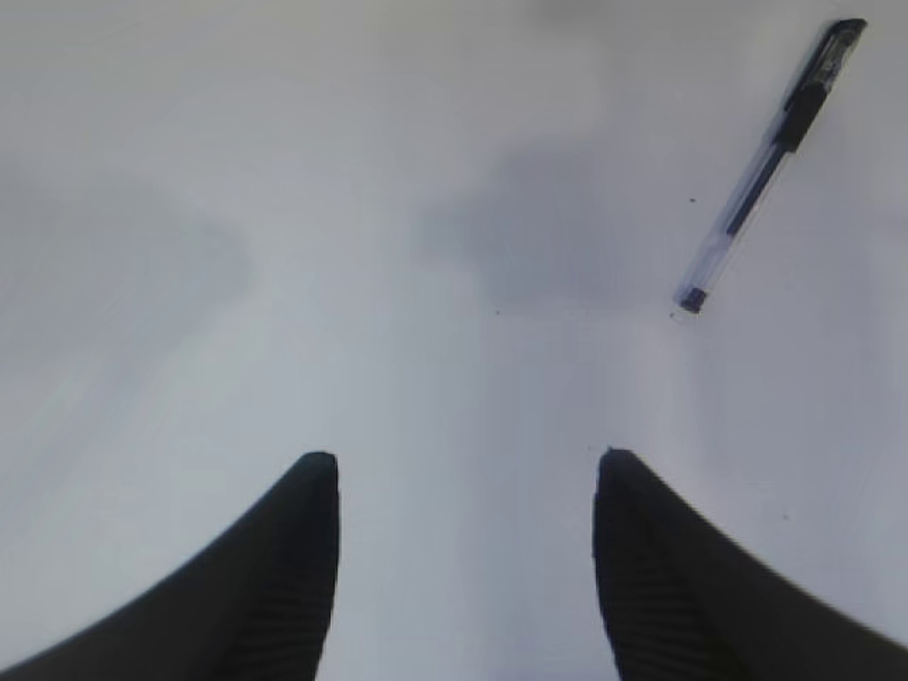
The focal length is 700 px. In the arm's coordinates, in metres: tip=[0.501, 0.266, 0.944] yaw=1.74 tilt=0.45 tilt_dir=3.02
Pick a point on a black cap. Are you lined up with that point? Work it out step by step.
Black cap: pixel (827, 64)
Going straight down, the gripper lands at: (405, 418)
Offset right in the picture ≈ 0.181 m
Offset up in the picture ≈ 0.156 m
Picture right, in the arm's axes = (cos(yaw), sin(yaw)) = (cos(1.74), sin(1.74)) = (-0.168, 0.986)
Picture up, in the arm's axes = (-sin(yaw), cos(yaw)) = (-0.986, -0.168)
Move = offset right · picture right + offset up · picture up = 0.181 · (-0.168, 0.986) + 0.156 · (-0.986, -0.168) = (-0.184, 0.152) m
Target = tip + move = (0.501, 0.266) + (-0.184, 0.152) = (0.317, 0.418) m
Distance to move = √((-0.184)² + 0.152²) = 0.239 m
Lined up (within 0.02 m)? 0.239 ≥ 0.02, so no
